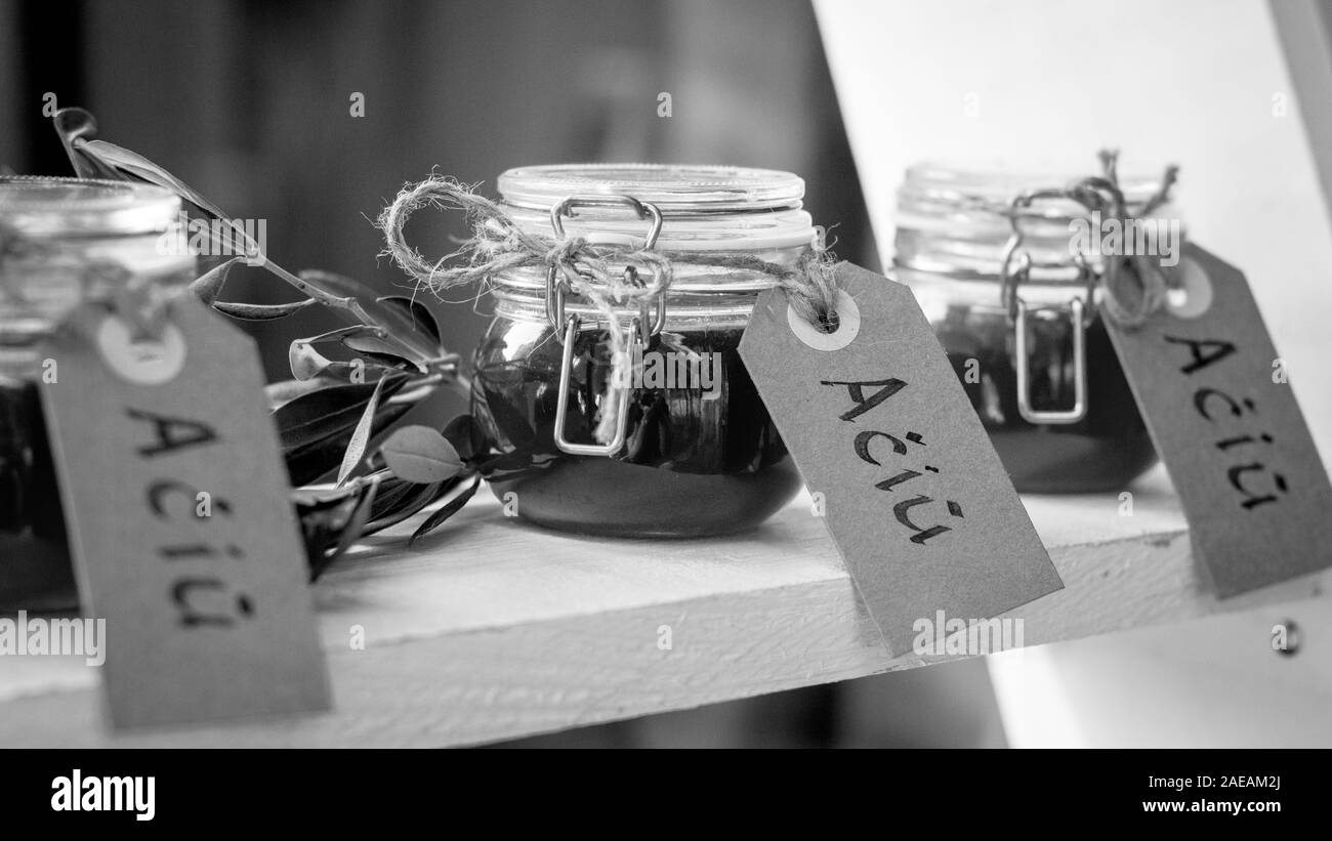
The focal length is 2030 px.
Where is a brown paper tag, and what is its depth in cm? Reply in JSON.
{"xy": [182, 520], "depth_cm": 40.6}
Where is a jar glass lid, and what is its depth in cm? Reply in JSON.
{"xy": [656, 185], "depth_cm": 49.4}
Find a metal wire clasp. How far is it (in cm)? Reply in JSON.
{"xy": [573, 324], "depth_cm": 48.5}
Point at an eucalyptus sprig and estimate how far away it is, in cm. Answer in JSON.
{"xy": [331, 383], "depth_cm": 51.2}
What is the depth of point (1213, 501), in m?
0.521
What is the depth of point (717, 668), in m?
0.462
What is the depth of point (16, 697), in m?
0.395
